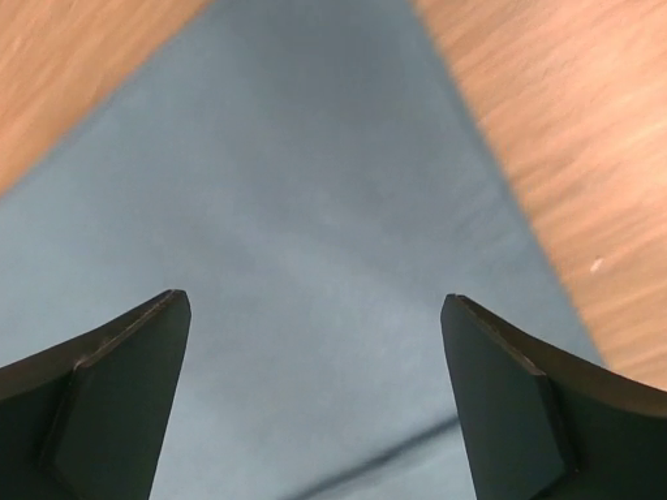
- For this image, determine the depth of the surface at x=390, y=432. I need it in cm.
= 27.2
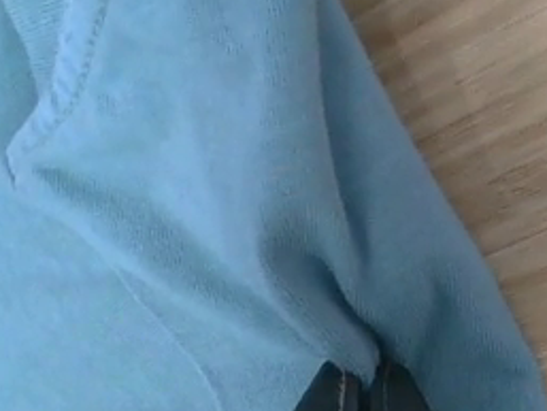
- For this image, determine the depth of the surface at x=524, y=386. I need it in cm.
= 13.1
